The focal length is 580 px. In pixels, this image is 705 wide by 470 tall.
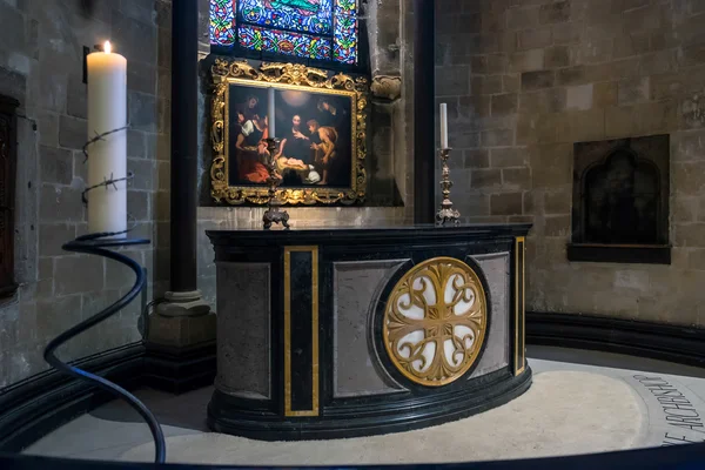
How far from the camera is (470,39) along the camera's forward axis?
6359 millimetres

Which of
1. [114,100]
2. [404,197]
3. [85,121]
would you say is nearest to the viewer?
[114,100]

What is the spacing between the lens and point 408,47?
618 cm

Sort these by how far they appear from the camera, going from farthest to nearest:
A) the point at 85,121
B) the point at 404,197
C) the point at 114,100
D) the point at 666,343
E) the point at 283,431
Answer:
the point at 404,197 > the point at 666,343 > the point at 85,121 > the point at 283,431 > the point at 114,100

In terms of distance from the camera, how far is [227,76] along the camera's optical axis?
5293mm

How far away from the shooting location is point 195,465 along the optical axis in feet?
2.12

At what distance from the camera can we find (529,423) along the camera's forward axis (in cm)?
338

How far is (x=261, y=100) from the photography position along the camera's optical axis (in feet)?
18.1

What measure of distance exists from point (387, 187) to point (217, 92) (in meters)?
2.06

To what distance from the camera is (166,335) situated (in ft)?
14.8

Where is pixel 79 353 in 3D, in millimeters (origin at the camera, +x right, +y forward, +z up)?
(-1864, 3951, -806)

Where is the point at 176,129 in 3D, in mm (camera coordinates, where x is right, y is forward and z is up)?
(-1428, 4707, 855)

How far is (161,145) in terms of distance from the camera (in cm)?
476

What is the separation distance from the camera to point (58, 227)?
370 centimetres

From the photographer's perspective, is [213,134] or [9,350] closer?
[9,350]

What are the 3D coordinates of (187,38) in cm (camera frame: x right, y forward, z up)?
(-134, 471, 160)

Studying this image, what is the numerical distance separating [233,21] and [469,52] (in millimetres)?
2557

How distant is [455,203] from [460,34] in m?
1.86

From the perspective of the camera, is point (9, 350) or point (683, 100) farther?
point (683, 100)

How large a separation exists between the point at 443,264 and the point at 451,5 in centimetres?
403

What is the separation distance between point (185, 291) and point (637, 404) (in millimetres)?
3365

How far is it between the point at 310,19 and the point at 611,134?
327 cm

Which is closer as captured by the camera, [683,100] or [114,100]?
[114,100]
